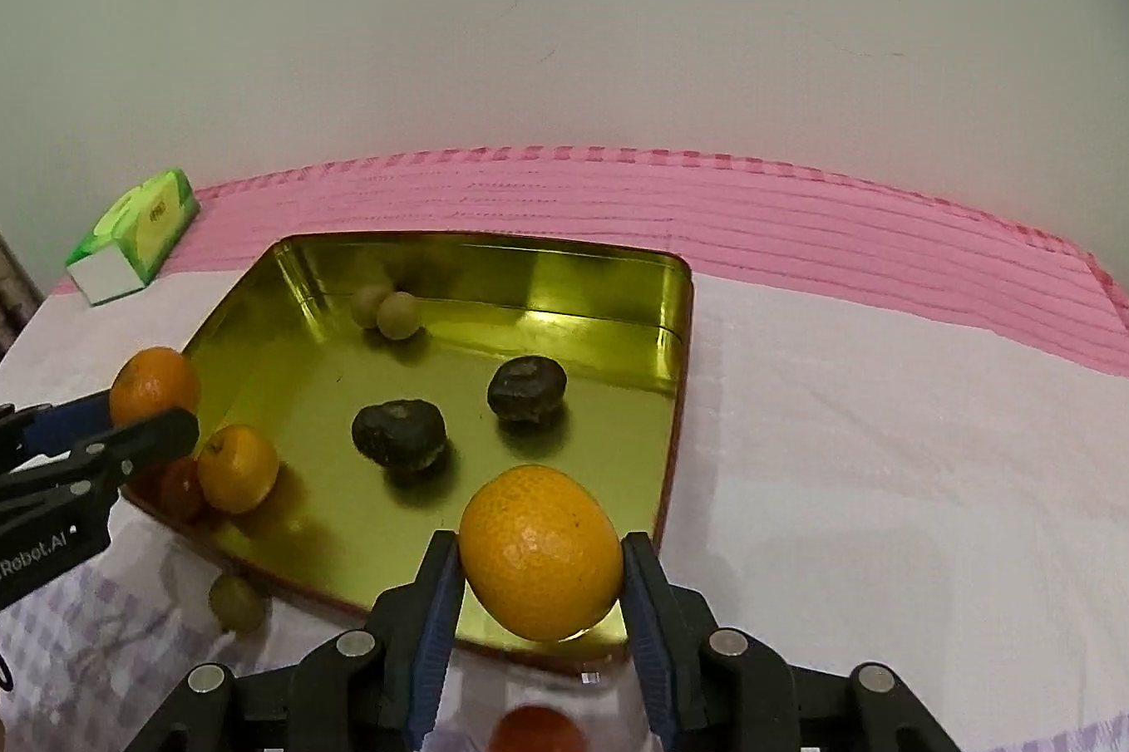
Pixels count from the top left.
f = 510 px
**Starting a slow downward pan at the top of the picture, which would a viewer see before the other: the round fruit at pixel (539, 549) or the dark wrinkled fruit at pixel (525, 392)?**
the dark wrinkled fruit

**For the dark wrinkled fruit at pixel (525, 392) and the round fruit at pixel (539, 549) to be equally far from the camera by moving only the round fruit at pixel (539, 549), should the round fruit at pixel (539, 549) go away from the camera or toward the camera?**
away from the camera

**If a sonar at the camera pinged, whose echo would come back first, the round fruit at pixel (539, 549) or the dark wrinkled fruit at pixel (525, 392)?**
the round fruit

